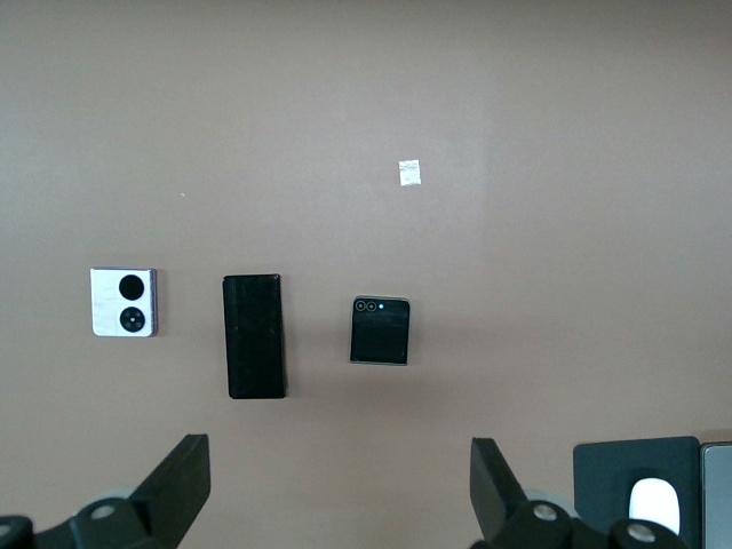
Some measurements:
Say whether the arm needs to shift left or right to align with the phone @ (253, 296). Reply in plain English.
With the gripper as reference, the phone @ (253, 296) sits to the left.
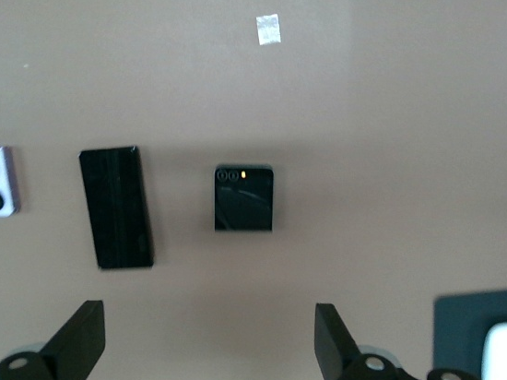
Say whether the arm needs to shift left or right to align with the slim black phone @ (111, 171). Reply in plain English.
With the gripper as reference, the slim black phone @ (111, 171) sits to the left.
